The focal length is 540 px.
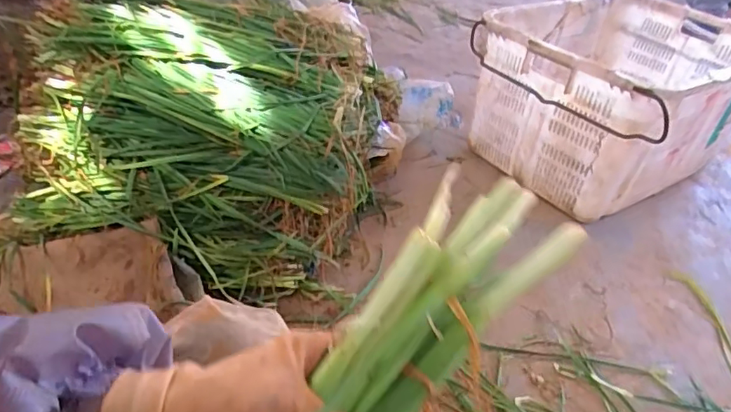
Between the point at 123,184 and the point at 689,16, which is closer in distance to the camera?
the point at 123,184

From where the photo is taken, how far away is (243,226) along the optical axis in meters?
0.879

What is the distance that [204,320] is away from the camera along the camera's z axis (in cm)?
34.3

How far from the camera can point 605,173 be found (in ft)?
3.801

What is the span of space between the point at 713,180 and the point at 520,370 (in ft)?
3.214

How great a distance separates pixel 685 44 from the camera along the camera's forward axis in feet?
5.238

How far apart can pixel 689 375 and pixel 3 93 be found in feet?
5.185

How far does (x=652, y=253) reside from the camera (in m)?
1.170

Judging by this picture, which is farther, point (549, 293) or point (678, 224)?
point (678, 224)

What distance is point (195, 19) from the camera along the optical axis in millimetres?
986

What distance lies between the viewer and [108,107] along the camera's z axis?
82.1cm

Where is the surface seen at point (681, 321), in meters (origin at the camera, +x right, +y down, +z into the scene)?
(0.586, 0.214, 1.037)

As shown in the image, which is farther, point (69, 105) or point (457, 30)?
point (457, 30)

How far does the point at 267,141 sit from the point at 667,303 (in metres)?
0.818

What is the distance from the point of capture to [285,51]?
0.937 m

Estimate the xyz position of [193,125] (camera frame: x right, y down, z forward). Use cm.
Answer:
(-27.1, -12.7, 82.5)

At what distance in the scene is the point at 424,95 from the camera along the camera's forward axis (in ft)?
4.912

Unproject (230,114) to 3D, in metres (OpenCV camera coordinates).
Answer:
(-0.212, -0.144, 0.822)

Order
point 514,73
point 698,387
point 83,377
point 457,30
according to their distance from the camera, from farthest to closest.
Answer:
point 457,30 → point 514,73 → point 698,387 → point 83,377

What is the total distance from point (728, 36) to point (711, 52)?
0.055 m

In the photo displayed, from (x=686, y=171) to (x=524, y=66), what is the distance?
1.803ft

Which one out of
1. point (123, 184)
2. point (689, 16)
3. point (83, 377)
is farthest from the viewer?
point (689, 16)

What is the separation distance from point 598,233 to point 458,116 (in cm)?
51.5
